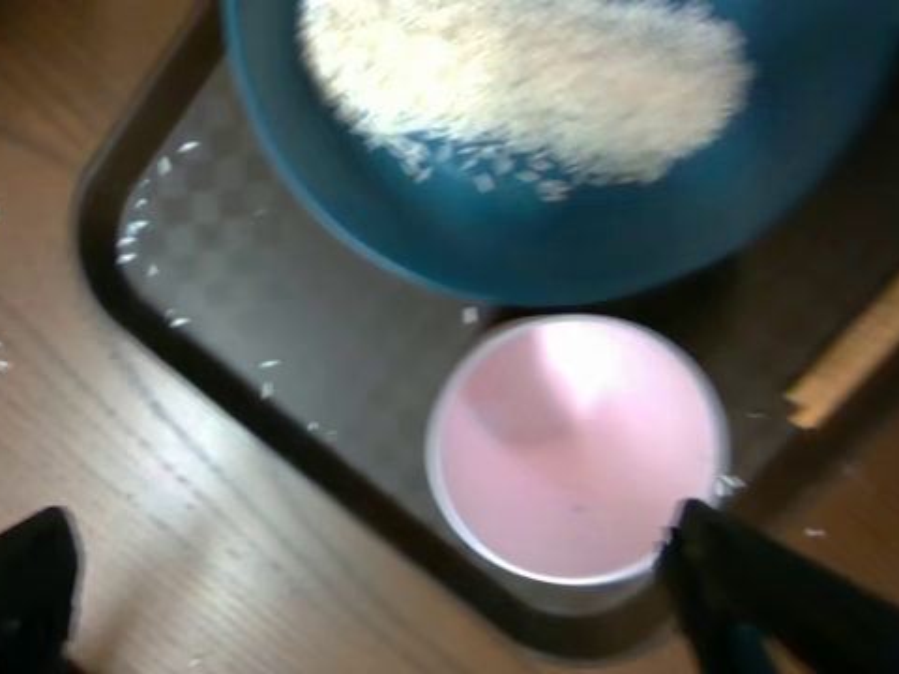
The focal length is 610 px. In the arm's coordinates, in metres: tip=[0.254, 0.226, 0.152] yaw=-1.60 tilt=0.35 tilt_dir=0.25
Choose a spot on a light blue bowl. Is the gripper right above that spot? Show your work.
Light blue bowl: pixel (506, 249)
Spot straight below the gripper: (401, 383)
Gap right in the picture ≈ 0.039 m
Gap up in the picture ≈ 0.054 m
Picture right, in the arm's axes = (cos(yaw), sin(yaw)) = (cos(-1.60), sin(-1.60)) = (-0.029, -1.000)
Picture up, in the arm's axes = (-sin(yaw), cos(yaw)) = (1.000, -0.029)
Move = gap right × picture right + gap up × picture up = 0.039 × (-0.029, -1.000) + 0.054 × (1.000, -0.029) = (0.053, -0.041) m
New position = tip + move = (0.254, 0.226) + (0.053, -0.041) = (0.307, 0.185) m
Length of the move = √(0.053² + (-0.041)²) = 0.067 m
Lined up (within 0.02 m)? 0.067 ≥ 0.02, so no
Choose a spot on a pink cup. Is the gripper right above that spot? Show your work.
Pink cup: pixel (577, 437)
Spot straight below the gripper: (401, 383)
Gap right in the picture ≈ 0.069 m
Gap up in the picture ≈ -0.017 m
Picture right, in the arm's axes = (cos(yaw), sin(yaw)) = (cos(-1.60), sin(-1.60)) = (-0.029, -1.000)
Picture up, in the arm's axes = (-sin(yaw), cos(yaw)) = (1.000, -0.029)
Move = gap right × picture right + gap up × picture up = 0.069 × (-0.029, -1.000) + (-0.017) × (1.000, -0.029) = (-0.019, -0.069) m
New position = tip + move = (0.254, 0.226) + (-0.019, -0.069) = (0.235, 0.157) m
Length of the move = √((-0.019)² + (-0.069)²) = 0.072 m
Lined up (within 0.02 m)? 0.072 ≥ 0.02, so no
